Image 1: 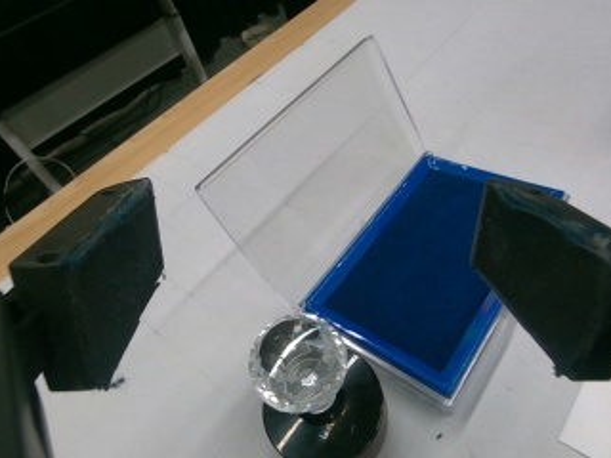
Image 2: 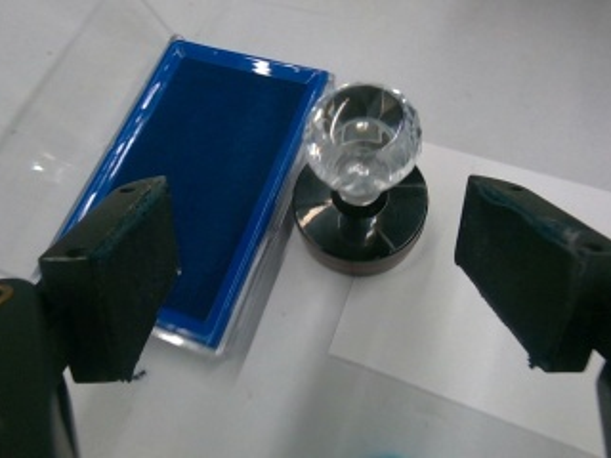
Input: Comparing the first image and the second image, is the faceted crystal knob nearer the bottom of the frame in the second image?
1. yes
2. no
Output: 2. no
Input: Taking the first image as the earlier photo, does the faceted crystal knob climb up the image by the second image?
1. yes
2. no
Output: 1. yes
